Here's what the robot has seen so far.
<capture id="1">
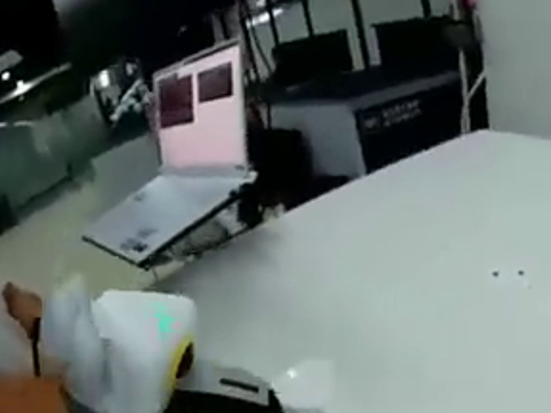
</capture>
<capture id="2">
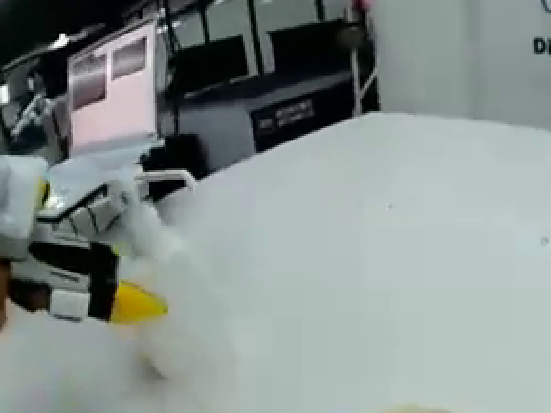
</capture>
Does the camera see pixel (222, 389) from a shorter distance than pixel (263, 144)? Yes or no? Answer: Yes
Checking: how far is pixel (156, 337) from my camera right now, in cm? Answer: 33.0 centimeters
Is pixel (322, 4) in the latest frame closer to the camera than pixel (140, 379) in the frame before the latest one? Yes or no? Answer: No
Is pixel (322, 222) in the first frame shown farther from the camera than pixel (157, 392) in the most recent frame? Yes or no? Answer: Yes
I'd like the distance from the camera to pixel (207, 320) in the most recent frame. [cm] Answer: 34.4 centimeters
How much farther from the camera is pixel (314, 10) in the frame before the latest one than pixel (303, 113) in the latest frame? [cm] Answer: 180.0 centimeters
